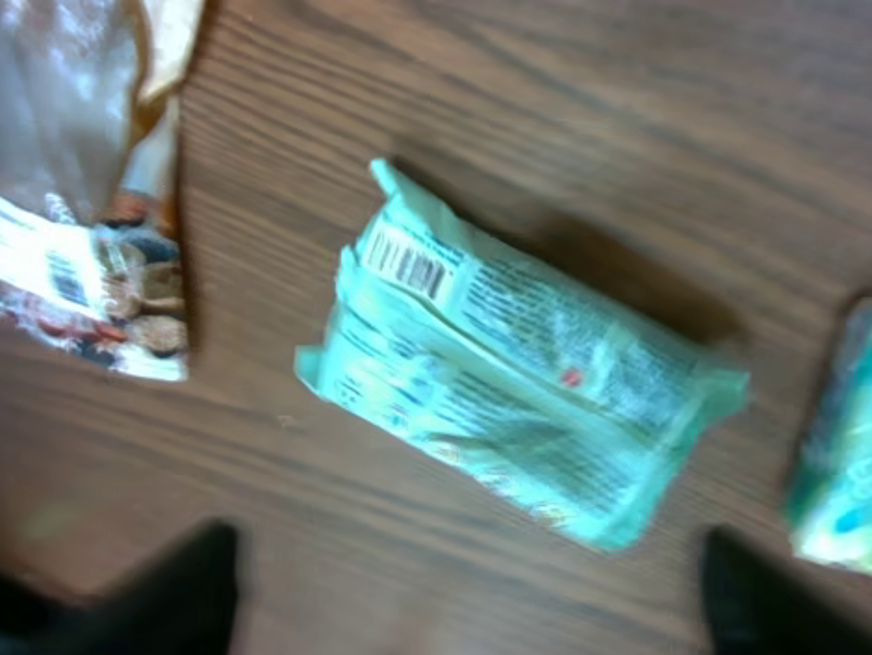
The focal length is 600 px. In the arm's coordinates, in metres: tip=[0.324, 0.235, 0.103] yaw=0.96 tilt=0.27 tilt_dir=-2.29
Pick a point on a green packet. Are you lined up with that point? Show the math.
Green packet: at (509, 370)
Going straight down, the gripper lands at: (565, 341)
Offset right in the image ≈ -0.016 m
Offset up in the image ≈ -0.011 m
Image right, in the arm's axes = (cos(yaw), sin(yaw)) = (cos(0.96), sin(0.96)) = (0.574, 0.819)
Image up, in the arm's axes = (-sin(yaw), cos(yaw)) = (-0.819, 0.574)
Move = offset right * image right + offset up * image up = -0.016 * (0.574, 0.819) + (-0.011) * (-0.819, 0.574) = (0.000, -0.019) m
Goal = tip + move = (0.324, 0.235) + (0.000, -0.019) = (0.324, 0.216) m
Length of the move = sqrt(0.000^2 + (-0.019)^2) = 0.019 m
Lined up (within 0.02 m)? 0.019 < 0.02, so yes
